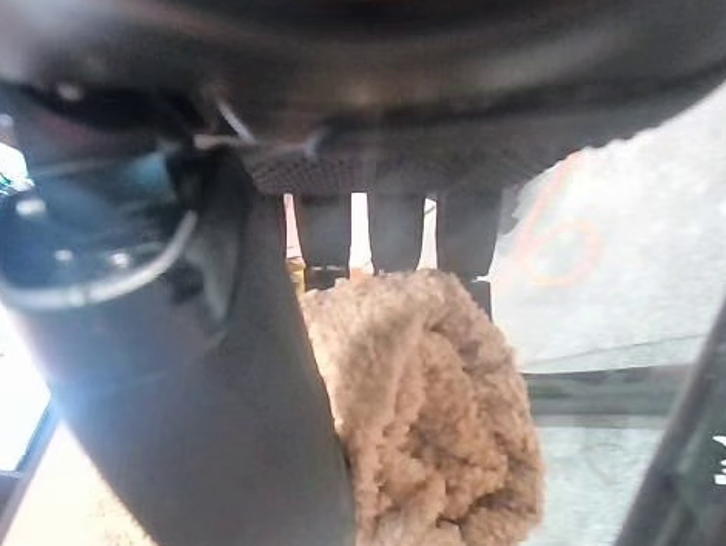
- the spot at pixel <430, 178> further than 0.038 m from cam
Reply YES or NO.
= YES
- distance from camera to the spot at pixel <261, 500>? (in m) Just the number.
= 0.076
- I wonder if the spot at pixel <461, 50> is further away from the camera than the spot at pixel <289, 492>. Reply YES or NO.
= NO
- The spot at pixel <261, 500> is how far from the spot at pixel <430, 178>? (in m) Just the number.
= 0.060
